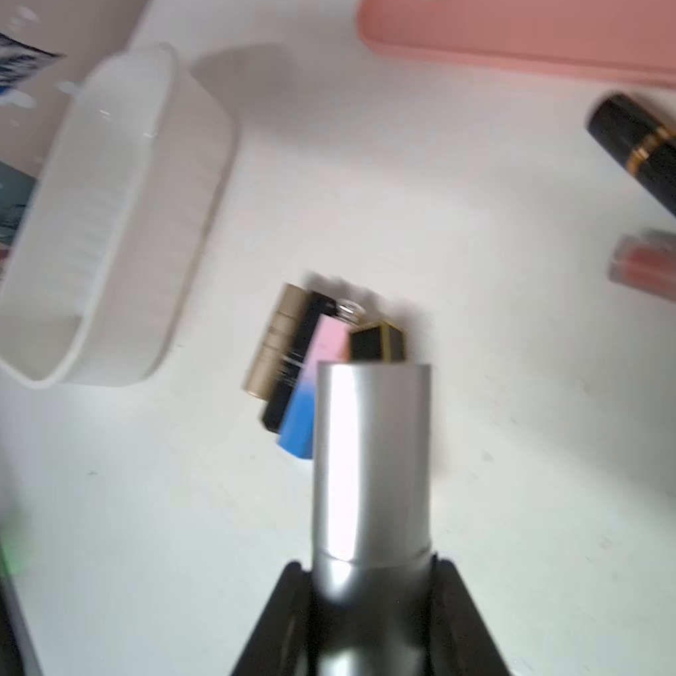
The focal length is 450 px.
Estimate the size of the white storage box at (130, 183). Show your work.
Actual size ≈ 21.6 cm
Edge pixels: (57, 381), (178, 57)
Apparent size = √((178 - 57)² + (381 - 57)²) = 346 px
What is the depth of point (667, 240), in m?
0.183
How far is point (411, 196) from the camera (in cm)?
25.5
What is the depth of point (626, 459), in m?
0.171
